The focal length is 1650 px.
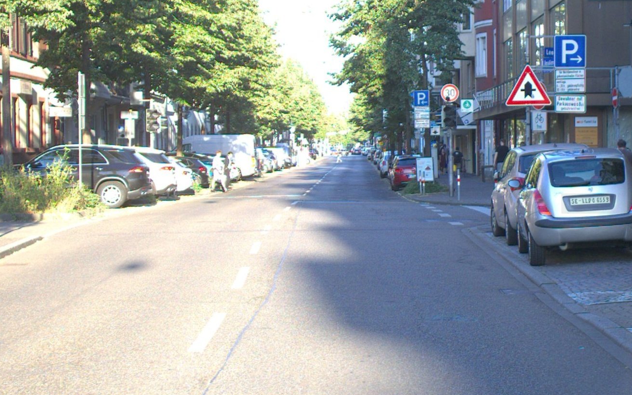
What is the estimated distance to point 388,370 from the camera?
465 inches

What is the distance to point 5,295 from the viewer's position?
59.5 ft

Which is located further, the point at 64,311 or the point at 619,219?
the point at 619,219

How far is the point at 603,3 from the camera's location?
51.4 m

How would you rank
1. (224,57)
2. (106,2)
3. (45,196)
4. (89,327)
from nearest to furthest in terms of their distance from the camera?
(89,327) → (45,196) → (106,2) → (224,57)

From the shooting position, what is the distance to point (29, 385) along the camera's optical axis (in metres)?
11.1

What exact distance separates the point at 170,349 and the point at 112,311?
3.27m

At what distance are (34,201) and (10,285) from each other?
757 inches

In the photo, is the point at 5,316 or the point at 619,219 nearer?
the point at 5,316

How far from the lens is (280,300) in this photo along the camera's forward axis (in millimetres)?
17296

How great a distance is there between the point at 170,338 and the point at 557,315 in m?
4.26

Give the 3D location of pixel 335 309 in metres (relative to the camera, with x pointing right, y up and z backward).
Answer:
(0.19, -1.11, -16.48)

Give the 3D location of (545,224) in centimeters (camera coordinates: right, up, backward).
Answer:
(307, -36, -2194)

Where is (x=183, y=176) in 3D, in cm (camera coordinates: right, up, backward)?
(-426, 67, -5325)

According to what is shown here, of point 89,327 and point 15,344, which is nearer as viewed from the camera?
point 15,344

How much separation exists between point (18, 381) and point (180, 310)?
4991 millimetres

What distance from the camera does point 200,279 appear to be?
1979 centimetres

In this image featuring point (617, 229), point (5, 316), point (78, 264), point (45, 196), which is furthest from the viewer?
point (45, 196)

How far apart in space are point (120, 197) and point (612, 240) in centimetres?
2650

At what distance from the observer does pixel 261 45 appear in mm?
76024

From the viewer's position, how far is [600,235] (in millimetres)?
21599

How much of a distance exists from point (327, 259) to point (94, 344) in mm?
10266

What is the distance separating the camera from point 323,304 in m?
17.0
